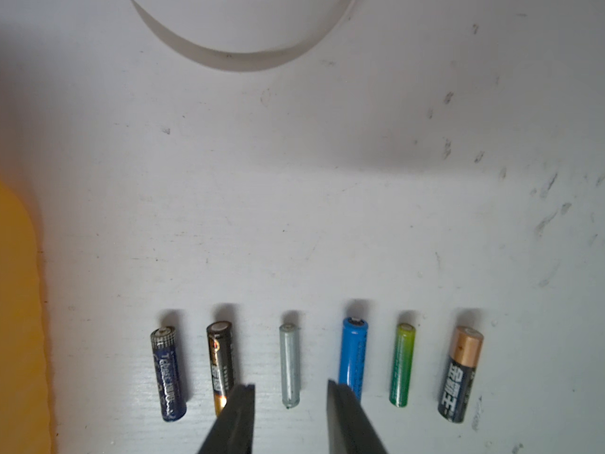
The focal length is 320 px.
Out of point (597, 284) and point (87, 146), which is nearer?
point (87, 146)

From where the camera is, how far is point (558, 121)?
177mm

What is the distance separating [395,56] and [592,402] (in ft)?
0.732

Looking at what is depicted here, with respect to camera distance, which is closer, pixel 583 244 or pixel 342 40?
pixel 342 40

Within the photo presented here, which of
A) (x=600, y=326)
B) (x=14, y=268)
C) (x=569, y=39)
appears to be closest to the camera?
(x=14, y=268)

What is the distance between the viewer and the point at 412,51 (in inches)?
6.61

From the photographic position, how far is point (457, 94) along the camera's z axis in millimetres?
172

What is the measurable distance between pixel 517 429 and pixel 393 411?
0.077 m

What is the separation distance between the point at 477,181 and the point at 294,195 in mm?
101

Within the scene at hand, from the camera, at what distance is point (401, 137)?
0.174m

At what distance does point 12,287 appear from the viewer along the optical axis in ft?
0.483

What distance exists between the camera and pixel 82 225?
17.0 cm

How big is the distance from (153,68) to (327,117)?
0.314ft

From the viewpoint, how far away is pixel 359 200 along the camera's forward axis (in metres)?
0.177

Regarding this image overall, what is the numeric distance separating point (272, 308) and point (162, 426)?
0.315ft

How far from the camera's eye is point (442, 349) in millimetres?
191

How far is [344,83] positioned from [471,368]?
0.160 m

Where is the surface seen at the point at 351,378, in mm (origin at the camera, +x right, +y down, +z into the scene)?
(27, 78, 178)

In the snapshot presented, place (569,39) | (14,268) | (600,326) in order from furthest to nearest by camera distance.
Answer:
(600,326) → (569,39) → (14,268)

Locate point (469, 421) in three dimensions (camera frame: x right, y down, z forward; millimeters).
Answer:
(100, 109, 199)

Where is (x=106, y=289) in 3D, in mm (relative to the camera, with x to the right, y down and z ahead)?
(-112, 33, 176)

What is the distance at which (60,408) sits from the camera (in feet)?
0.603

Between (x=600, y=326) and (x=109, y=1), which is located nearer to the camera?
(x=109, y=1)
